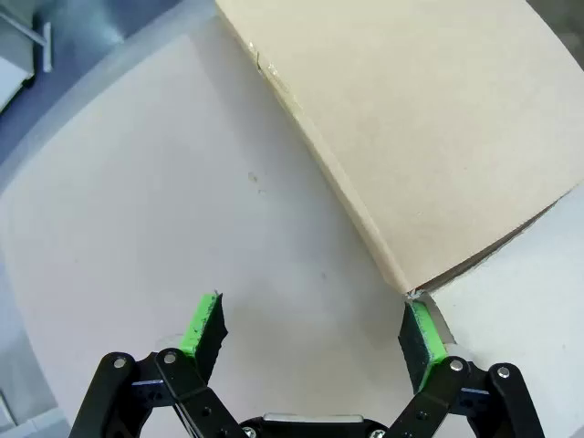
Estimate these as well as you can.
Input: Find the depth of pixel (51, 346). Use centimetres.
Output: 26.9 centimetres
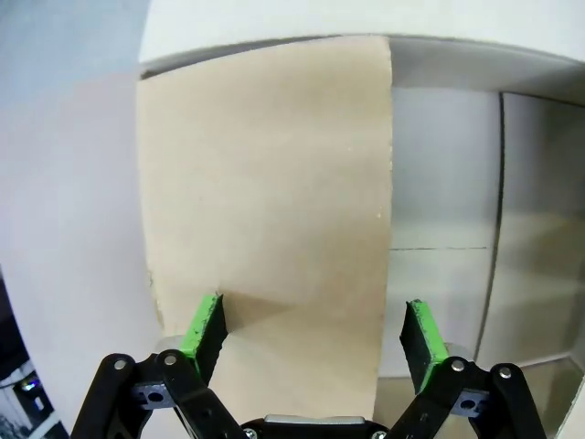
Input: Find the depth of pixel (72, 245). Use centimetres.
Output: 30.3 centimetres
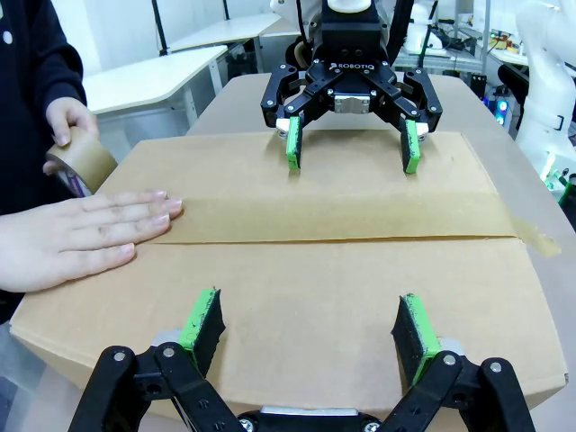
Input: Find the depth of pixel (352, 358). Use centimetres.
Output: 13.3 centimetres
